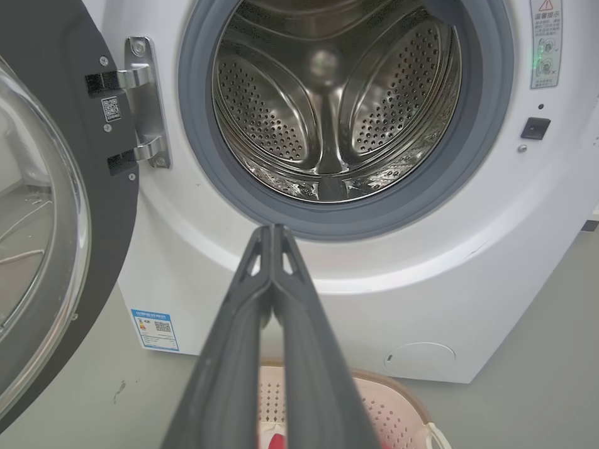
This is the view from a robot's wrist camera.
Which of the surface at <472, 320> and the surface at <84, 118> is at the greater distance from the camera? -> The surface at <472, 320>, I'd say.
Measure the gasket @ <369, 216> to the surface at <472, 320>, straight line. (Unit: cm) -> They're about 23.2 cm apart.
How far is the surface at <362, 315> located from the surface at <462, 426>? (Unit: cm) -> Just about 27.8 cm.
Tell me the distance between the camera and the gasket @ <369, 216>. (Unit: cm) -> Maybe 41.5 cm.
Which is closer to where the photo was taken from, the surface at <94, 92> or the surface at <250, 53>? -> The surface at <94, 92> is closer to the camera.
Length of the straight line joining the surface at <250, 53> and the surface at <596, 268>? (Unit: cm) -> roughly 109.8 cm
